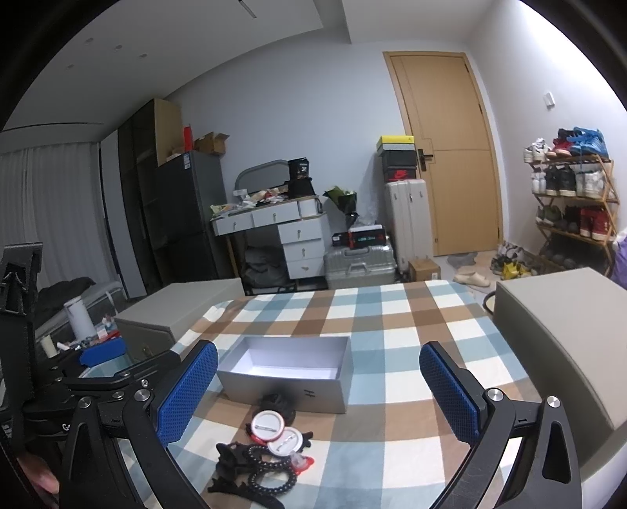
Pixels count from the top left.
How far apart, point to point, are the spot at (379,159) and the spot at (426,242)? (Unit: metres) 0.90 m
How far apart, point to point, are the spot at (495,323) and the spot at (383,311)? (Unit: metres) 0.27 m
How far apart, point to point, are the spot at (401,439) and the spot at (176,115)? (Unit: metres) 3.27 m
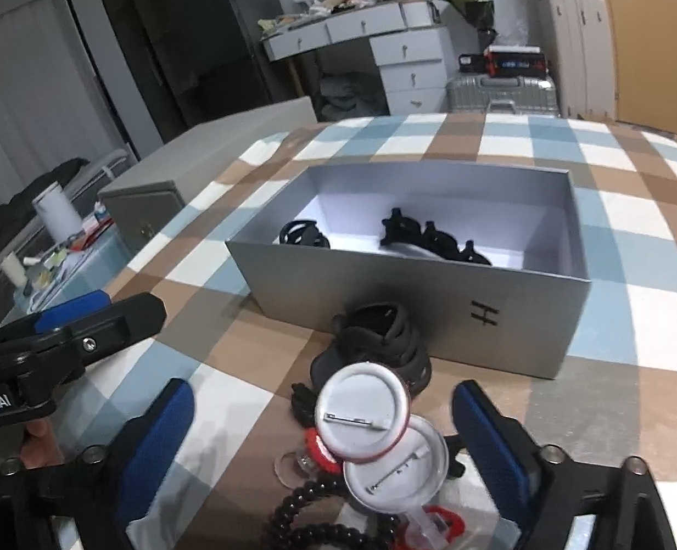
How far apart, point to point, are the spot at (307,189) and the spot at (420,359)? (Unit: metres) 0.16 m
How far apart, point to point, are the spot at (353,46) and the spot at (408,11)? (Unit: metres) 0.64 m
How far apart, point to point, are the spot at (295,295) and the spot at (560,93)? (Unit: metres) 1.60 m
